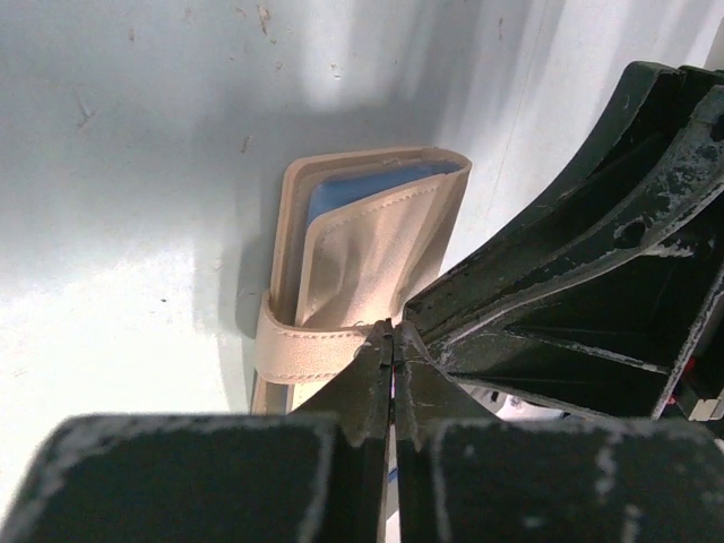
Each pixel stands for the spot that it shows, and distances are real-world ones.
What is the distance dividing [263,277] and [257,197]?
0.027 metres

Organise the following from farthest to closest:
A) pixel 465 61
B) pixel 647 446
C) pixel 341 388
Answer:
pixel 465 61 > pixel 341 388 > pixel 647 446

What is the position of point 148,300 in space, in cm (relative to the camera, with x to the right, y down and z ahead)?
(-5.2, 0.7, 12.4)

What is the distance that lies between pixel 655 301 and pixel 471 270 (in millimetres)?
58

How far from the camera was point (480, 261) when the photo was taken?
0.533ft

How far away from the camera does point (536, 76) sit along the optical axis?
8.09 inches

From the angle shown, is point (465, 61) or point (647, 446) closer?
point (647, 446)

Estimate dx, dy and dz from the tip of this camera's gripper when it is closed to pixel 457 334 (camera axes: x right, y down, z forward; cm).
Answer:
(2.0, 0.0, 0.1)

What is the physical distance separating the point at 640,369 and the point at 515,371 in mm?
39

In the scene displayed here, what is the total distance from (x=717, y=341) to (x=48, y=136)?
0.572ft

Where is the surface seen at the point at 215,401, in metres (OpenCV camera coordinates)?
(-0.047, 0.042, 0.160)

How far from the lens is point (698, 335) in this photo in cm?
13.0

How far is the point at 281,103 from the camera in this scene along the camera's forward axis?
12.3 centimetres

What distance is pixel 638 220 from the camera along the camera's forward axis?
125 millimetres

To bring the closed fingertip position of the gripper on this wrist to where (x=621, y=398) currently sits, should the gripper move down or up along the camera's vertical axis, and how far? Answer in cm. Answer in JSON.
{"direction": "down", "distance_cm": 2.2}

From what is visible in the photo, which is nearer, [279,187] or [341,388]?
[341,388]

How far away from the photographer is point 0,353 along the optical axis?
10.5 cm

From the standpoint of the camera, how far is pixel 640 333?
0.147 metres

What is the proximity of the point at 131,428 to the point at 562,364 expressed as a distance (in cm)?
14.7

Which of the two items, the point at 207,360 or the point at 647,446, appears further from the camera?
the point at 207,360

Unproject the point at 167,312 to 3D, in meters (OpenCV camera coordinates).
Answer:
(-0.050, 0.011, 0.130)

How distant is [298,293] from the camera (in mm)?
145

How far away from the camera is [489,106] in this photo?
190 mm

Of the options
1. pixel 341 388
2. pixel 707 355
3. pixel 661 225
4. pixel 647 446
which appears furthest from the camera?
pixel 707 355

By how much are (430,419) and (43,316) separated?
0.279 ft

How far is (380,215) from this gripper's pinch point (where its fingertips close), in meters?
0.036

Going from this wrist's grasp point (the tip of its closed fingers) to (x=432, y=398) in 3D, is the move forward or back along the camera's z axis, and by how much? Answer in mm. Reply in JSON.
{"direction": "back", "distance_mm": 62}
